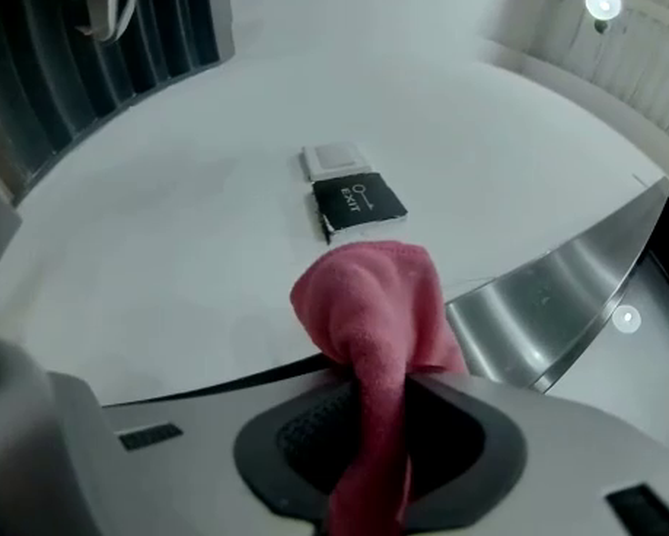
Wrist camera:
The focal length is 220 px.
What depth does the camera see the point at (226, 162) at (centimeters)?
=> About 30 cm.
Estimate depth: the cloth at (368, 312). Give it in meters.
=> That's 0.09 m.
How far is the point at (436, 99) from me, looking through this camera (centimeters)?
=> That's 41 cm.
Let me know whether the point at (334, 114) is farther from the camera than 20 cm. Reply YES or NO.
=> YES.
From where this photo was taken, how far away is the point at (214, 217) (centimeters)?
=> Roughly 24 cm.
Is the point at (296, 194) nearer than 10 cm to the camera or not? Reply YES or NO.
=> NO.
